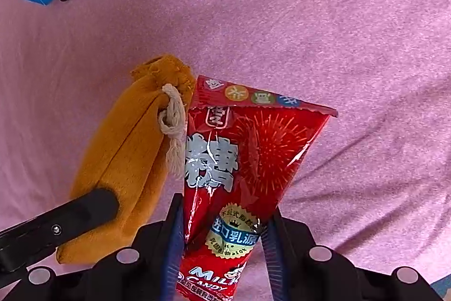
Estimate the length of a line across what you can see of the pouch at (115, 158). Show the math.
Real size ~ 4.6 cm
Opposite edges: (89, 143), (163, 187)
Size in the image = sqrt((163 - 89)**2 + (187 - 143)**2) = 86 px
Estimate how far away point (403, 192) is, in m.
0.16
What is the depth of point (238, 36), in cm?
22.8
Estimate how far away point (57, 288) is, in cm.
6.2
